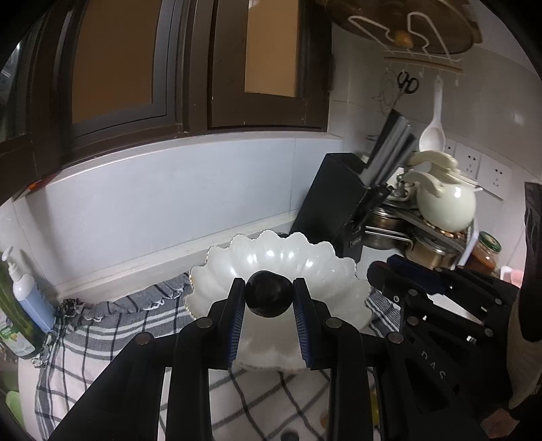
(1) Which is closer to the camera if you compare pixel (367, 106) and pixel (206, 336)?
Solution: pixel (206, 336)
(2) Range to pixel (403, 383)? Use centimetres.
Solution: 4.0 cm
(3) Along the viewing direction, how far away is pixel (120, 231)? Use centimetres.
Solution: 29.7 cm
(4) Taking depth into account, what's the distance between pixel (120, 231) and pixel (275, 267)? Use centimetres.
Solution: 30.2 cm
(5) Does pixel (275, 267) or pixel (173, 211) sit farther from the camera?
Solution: pixel (275, 267)
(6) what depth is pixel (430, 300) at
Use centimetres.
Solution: 9.3 cm
